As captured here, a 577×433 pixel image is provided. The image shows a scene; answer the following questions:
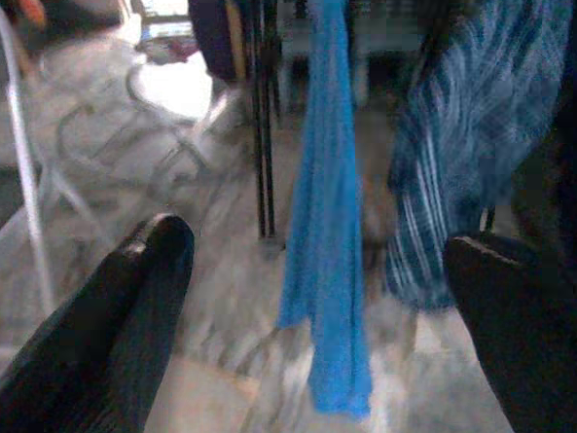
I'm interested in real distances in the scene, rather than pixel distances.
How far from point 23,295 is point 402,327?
0.91 m

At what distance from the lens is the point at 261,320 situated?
908mm

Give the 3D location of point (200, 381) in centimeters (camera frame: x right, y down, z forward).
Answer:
(-18.0, 34.0, 81.0)

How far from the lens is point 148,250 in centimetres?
7.9

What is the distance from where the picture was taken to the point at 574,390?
0.194 feet

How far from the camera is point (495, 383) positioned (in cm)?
7.9

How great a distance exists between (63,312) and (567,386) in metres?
0.08

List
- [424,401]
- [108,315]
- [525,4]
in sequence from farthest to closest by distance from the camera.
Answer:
[424,401], [525,4], [108,315]

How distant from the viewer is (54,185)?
2.357 feet

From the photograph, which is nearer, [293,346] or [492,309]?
[492,309]

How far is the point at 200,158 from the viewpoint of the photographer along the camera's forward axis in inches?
45.46

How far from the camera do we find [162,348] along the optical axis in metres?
0.08

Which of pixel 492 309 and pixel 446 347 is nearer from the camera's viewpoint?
pixel 492 309

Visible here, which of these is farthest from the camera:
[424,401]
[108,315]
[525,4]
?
[424,401]

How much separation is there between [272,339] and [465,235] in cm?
82.8

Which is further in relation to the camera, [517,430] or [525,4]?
[525,4]

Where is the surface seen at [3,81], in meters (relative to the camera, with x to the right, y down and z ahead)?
(-0.429, -0.204, 0.600)

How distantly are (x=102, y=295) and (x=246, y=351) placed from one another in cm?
83.9

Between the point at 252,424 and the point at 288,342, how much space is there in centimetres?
18.2

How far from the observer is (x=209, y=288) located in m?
0.97

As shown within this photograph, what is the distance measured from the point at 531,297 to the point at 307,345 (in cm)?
83.6

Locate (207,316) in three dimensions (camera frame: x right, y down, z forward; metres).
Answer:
(-0.188, 0.233, 0.918)

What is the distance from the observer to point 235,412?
2.511ft
